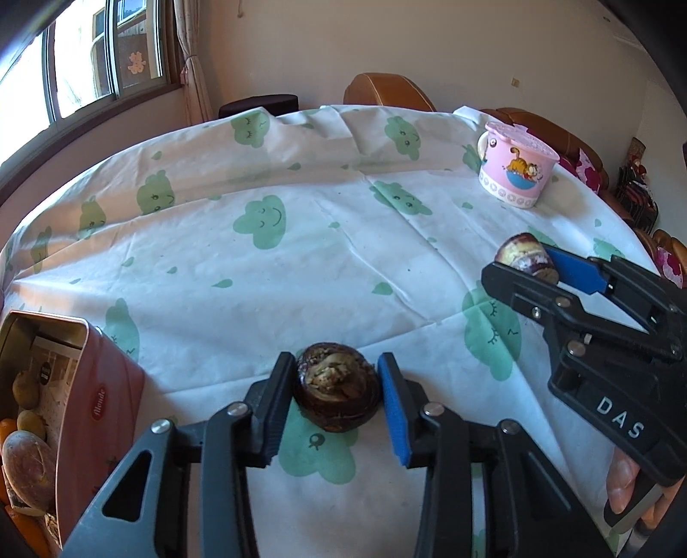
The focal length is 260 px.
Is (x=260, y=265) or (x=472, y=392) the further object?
(x=260, y=265)

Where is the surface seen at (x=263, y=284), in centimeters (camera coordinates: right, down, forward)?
(-4.5, -0.5, 15.8)

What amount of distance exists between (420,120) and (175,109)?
202.0 centimetres

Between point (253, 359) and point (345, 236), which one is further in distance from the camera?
point (345, 236)

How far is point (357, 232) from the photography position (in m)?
0.19

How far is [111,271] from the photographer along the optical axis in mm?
160

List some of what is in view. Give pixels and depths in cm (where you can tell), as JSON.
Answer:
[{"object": "pink tin box", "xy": [101, 412]}, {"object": "dark brown round fruit", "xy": [337, 393], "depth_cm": 9.7}]

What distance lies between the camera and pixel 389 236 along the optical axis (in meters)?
0.19

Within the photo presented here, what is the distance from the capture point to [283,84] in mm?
1642

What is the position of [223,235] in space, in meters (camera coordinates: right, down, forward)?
(-0.088, -0.045, 0.189)

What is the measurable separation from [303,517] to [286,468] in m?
0.02

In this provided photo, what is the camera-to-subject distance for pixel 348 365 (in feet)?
0.34

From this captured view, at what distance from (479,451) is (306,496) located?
0.07 m

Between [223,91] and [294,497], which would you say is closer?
[294,497]

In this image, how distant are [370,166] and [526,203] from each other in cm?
19.9

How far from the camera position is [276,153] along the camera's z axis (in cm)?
23.3

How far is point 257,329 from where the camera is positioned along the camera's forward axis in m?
0.14

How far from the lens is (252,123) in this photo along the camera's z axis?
0.23 meters
